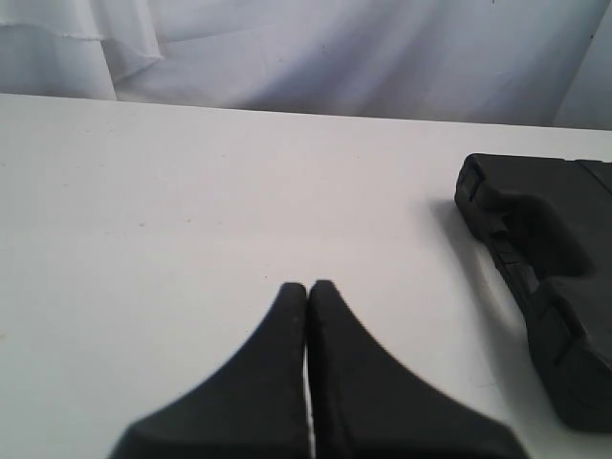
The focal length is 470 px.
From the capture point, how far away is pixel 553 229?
0.38 meters

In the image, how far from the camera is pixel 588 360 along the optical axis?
0.27 meters

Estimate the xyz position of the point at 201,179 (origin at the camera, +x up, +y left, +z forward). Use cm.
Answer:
(3.2, 11.4, 52.0)

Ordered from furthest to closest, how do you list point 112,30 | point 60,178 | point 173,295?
1. point 112,30
2. point 60,178
3. point 173,295

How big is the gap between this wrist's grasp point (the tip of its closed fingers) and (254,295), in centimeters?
26.2

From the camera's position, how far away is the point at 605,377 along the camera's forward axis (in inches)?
10.26

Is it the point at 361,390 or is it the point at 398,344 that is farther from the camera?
the point at 398,344

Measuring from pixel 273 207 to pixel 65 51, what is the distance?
1.653 ft

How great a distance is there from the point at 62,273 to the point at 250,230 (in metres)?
0.16

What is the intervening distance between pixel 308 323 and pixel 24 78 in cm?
86.6

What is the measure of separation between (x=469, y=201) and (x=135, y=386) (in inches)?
12.95

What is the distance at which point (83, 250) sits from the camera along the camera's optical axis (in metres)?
0.41

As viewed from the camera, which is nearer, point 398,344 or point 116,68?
point 398,344

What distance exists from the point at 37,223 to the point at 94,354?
180mm

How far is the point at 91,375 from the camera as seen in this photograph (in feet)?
1.01

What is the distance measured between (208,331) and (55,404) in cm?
10.2

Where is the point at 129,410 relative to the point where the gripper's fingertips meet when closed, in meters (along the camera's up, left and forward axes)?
(-0.091, 0.108, 0.169)

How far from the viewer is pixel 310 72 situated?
2.715 feet

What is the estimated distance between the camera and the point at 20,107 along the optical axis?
2.155ft

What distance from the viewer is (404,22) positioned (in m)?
0.80

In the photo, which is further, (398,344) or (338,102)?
(338,102)

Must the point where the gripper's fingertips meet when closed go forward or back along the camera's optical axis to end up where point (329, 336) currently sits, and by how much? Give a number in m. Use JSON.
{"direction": "back", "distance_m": 0.032}

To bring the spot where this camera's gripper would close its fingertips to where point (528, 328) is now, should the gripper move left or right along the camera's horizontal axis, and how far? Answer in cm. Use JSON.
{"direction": "right", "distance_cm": 15.4}

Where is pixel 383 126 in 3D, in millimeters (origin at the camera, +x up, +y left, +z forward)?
(116, -113, 666)

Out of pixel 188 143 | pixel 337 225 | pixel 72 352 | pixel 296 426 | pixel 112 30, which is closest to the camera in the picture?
pixel 296 426

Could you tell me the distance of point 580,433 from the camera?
0.953ft

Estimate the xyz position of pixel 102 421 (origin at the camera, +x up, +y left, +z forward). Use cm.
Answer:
(-12.6, 11.9, 28.2)
